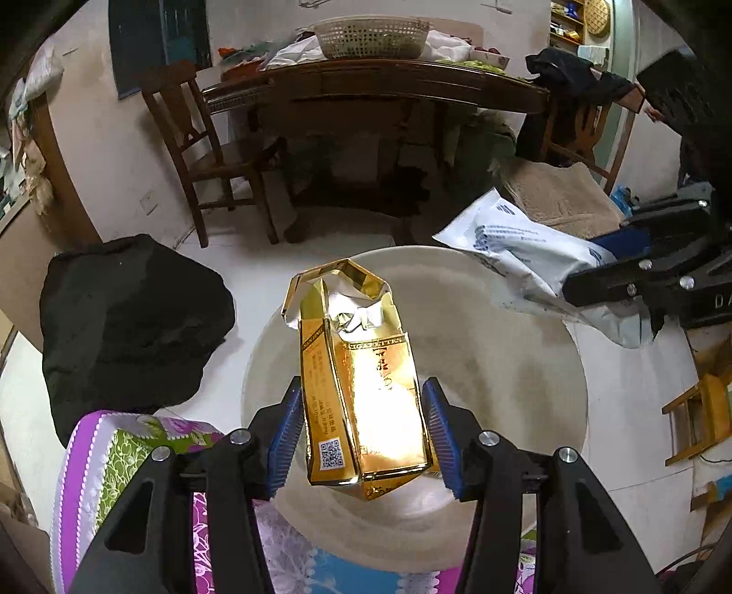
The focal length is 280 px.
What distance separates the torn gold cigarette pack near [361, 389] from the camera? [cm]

11.0 centimeters, roughly.

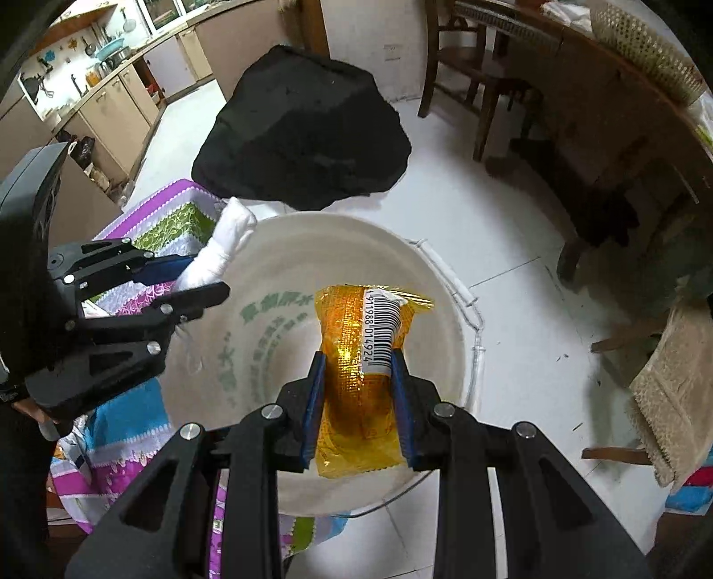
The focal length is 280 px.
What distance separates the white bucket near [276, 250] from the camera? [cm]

24.8 centimeters, roughly.

